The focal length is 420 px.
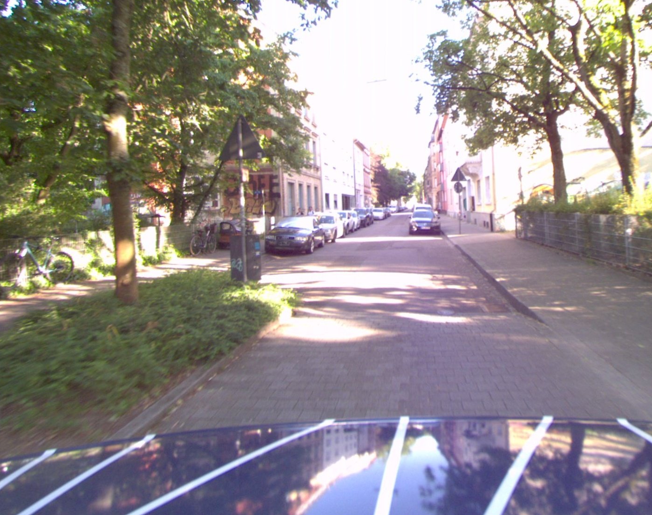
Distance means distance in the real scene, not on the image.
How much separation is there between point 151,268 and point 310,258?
495 centimetres

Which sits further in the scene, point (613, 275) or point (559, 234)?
point (559, 234)

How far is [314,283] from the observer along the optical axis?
10.5 metres

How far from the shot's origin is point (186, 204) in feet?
69.3

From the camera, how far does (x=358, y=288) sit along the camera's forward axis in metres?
9.49

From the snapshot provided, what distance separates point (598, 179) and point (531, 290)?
15084mm

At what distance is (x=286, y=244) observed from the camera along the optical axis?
15.9 metres

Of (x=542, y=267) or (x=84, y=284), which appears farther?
(x=84, y=284)

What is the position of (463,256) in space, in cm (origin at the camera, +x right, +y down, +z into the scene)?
(477, 1, 1395)

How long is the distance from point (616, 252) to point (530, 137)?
30.4ft

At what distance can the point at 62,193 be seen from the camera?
12991 millimetres

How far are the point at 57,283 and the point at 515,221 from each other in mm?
14584

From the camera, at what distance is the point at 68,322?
6488mm

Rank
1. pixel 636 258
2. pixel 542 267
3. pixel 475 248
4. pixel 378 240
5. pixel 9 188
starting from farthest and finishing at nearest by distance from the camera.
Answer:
pixel 378 240 → pixel 475 248 → pixel 9 188 → pixel 542 267 → pixel 636 258

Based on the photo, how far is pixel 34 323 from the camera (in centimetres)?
698

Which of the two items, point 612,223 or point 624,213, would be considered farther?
point 612,223

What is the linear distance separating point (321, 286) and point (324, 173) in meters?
28.0

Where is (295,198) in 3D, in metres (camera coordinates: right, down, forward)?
(-1.76, -3.98, 28.68)

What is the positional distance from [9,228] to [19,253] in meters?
1.23

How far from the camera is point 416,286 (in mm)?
9415

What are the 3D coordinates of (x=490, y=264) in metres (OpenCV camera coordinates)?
(4.49, 0.22, 10.94)

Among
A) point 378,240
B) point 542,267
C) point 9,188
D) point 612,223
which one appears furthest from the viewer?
point 378,240

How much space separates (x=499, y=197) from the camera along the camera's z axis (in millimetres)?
19662
